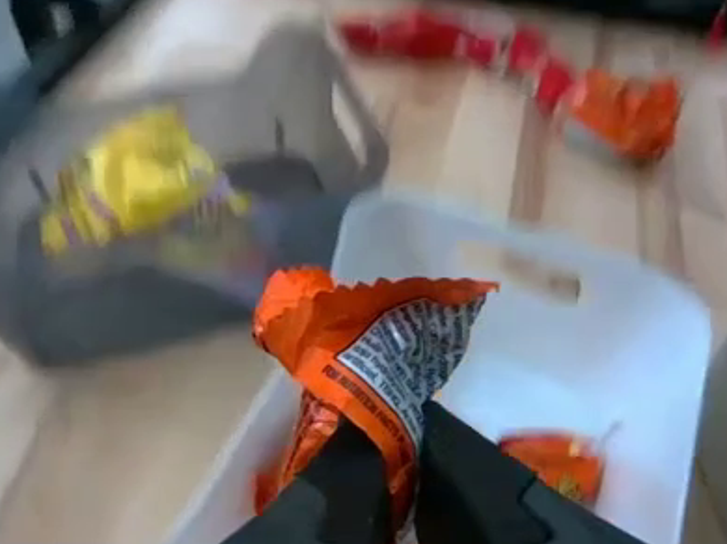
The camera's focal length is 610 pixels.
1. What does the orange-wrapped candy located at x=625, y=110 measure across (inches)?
2.6 in.
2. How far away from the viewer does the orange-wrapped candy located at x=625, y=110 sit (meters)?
0.375 m.
